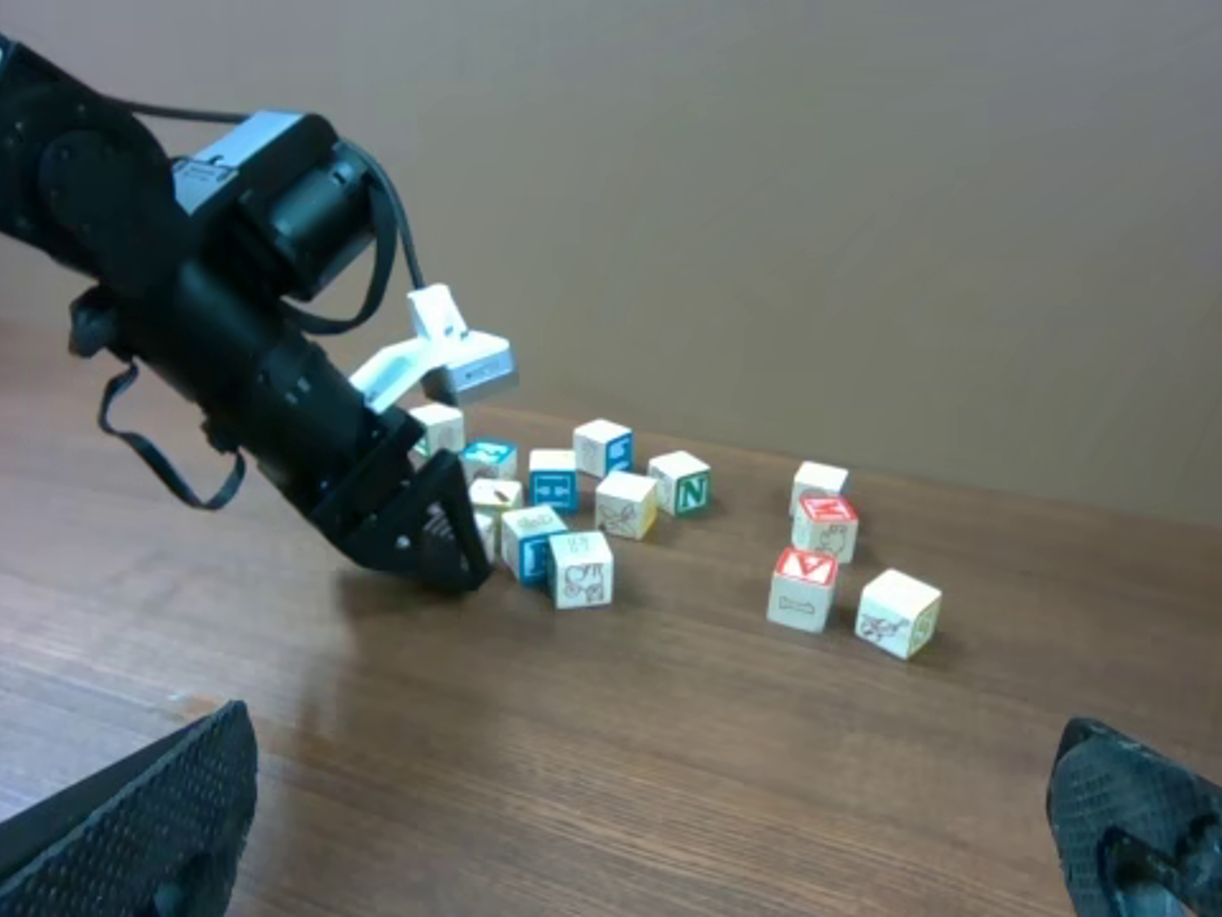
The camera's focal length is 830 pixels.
the blue-marked cube at [602, 441] distance from the cream cube at [897, 620] = 24.1 cm
depth to the cream cube at [897, 620] = 41.5 cm
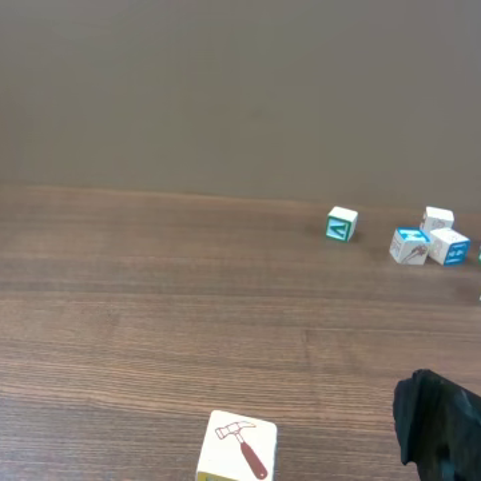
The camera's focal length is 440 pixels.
the blue-marked cube at [452, 245] distance from the cream cube at [229, 461] = 41.3 cm
depth to the cream cube at [229, 461] = 16.9 cm
